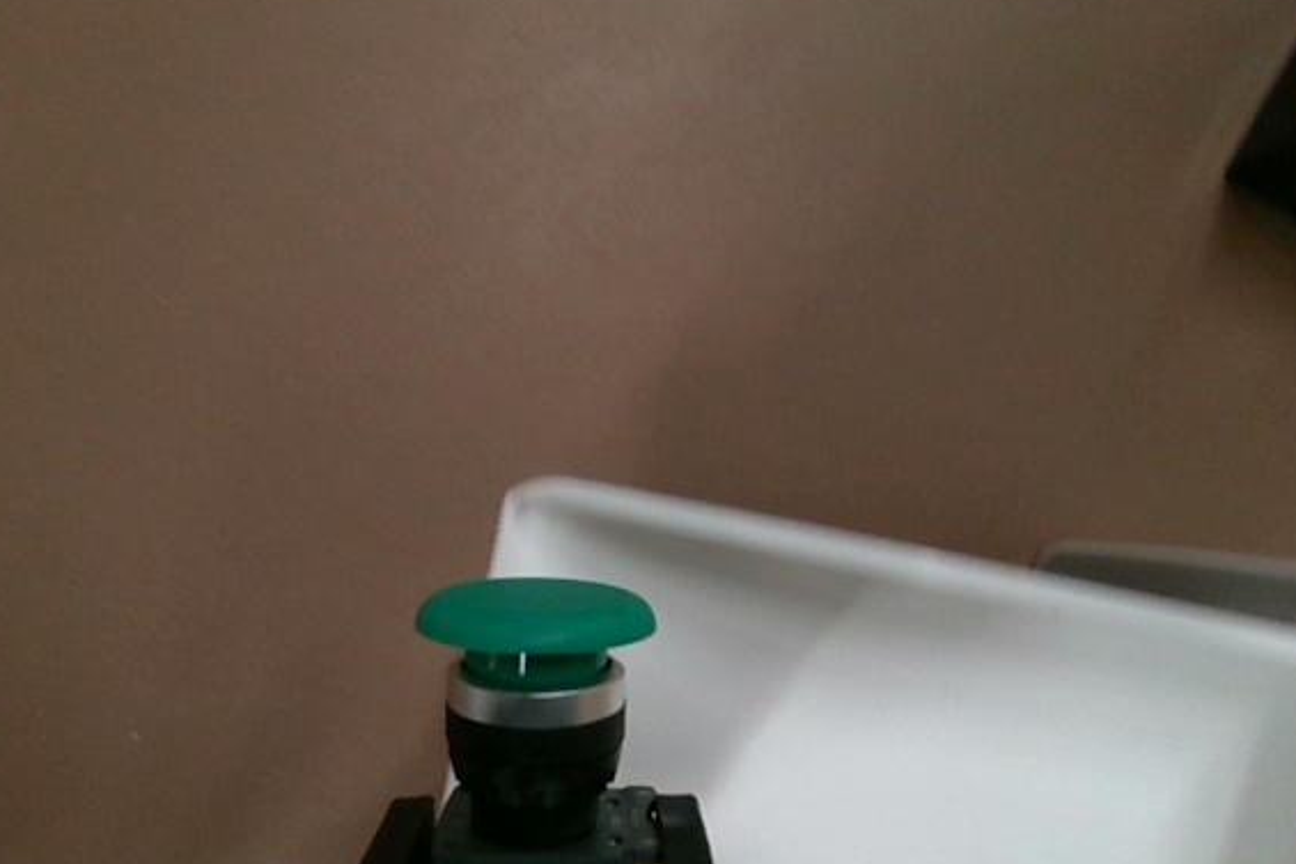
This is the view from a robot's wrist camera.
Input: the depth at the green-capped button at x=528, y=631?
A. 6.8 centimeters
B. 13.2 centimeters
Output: B
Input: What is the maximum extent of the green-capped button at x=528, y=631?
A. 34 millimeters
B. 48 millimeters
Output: A
